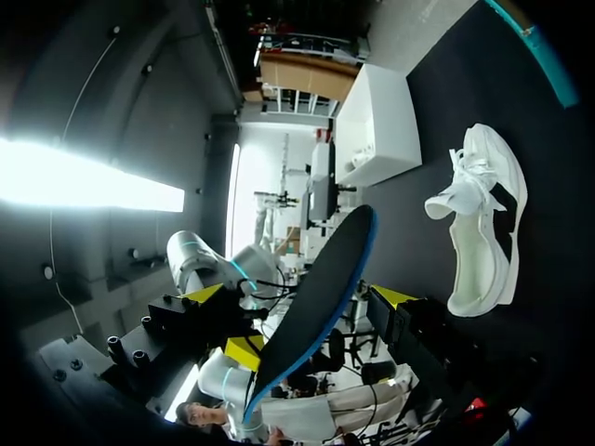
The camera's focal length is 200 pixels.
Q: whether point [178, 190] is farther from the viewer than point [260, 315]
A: yes
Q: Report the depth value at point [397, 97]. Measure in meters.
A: Around 0.41m.
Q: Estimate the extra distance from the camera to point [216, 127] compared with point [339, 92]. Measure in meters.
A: My estimate is 1.53m.
